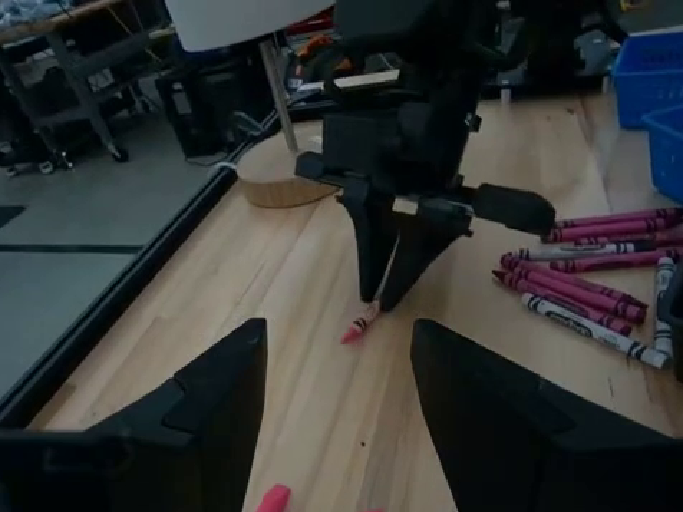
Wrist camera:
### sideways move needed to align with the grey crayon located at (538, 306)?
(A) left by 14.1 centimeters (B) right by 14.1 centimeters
(B)

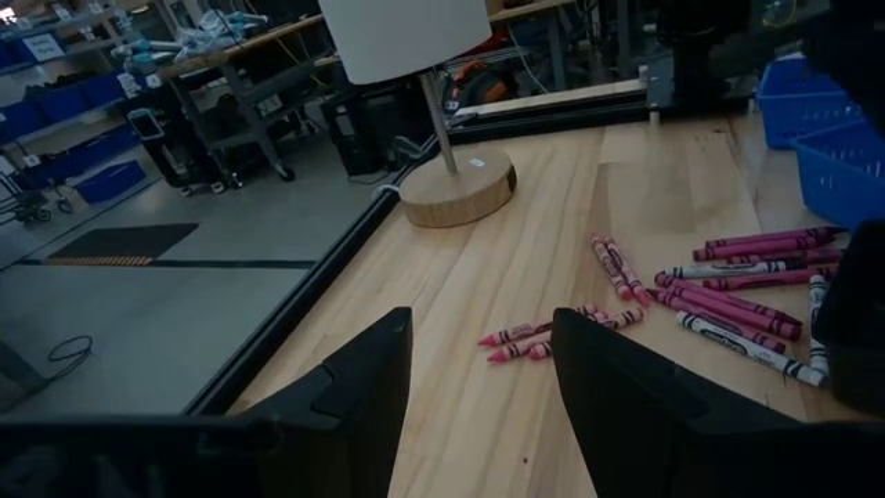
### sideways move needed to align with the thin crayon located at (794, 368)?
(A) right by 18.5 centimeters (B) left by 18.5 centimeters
(A)

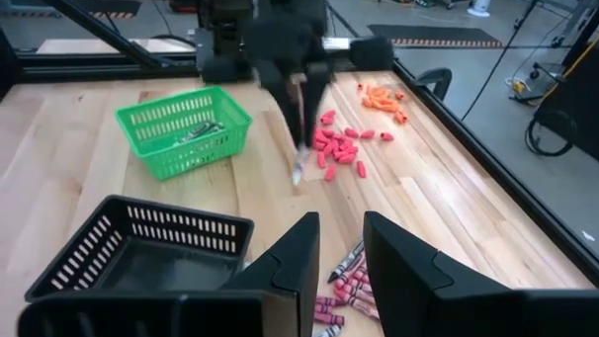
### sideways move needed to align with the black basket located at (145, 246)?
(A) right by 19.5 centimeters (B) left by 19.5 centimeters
(B)

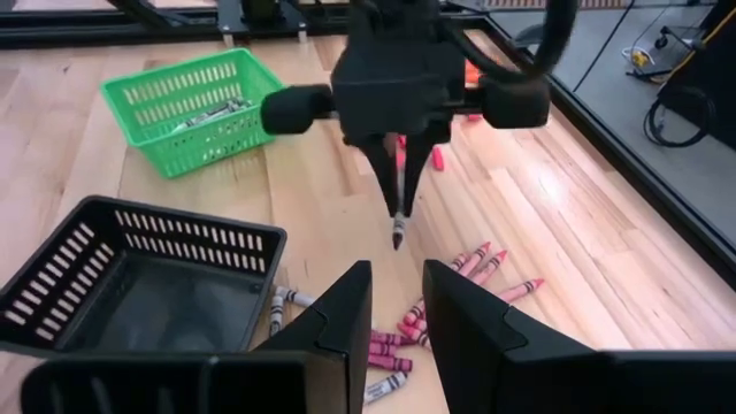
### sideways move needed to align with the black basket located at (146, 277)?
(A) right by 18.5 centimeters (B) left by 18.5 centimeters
(B)

